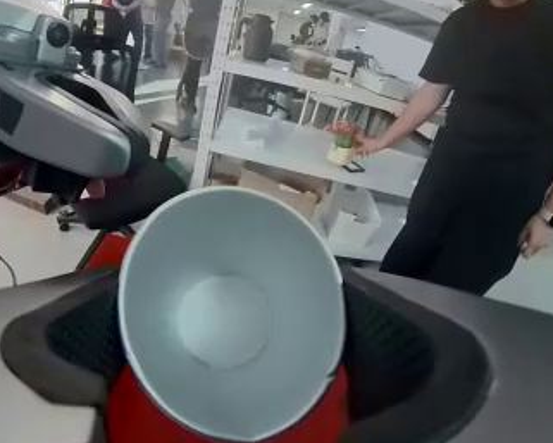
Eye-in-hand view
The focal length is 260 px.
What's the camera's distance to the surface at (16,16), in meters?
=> 0.083 meters
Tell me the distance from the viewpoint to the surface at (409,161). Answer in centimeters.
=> 166.2 centimeters
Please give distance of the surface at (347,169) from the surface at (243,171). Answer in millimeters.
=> 508 millimeters
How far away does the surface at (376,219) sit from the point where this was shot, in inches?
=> 57.0 inches
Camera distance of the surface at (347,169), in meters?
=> 1.243 meters
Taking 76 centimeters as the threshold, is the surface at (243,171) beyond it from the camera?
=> yep
